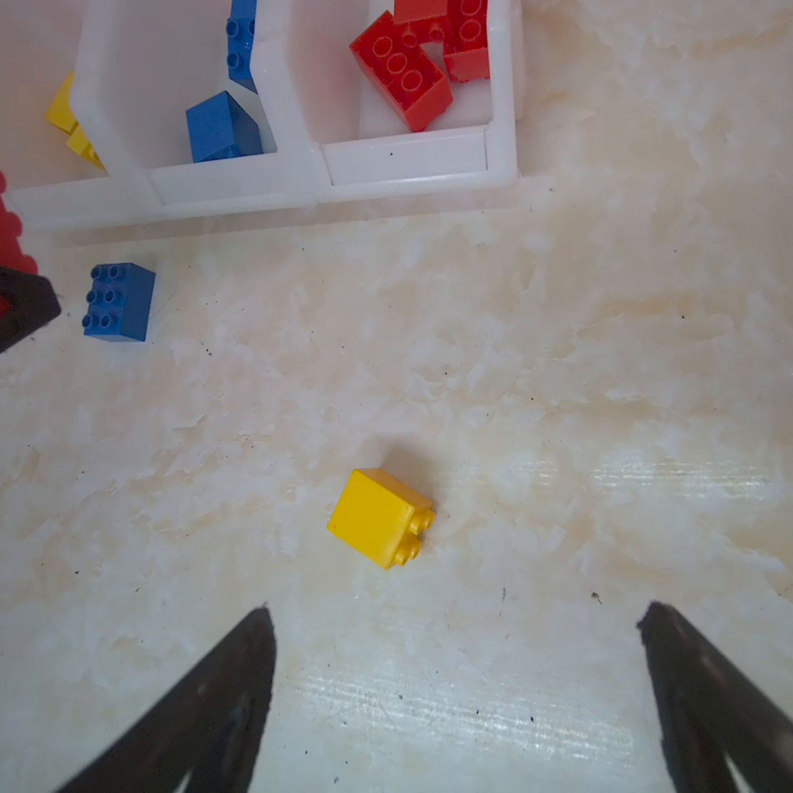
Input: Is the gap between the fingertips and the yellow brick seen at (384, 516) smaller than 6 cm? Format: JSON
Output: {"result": false}
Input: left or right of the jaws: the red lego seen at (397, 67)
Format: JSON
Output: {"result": "left"}
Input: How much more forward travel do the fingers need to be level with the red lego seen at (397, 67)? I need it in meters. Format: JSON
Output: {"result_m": 0.262}
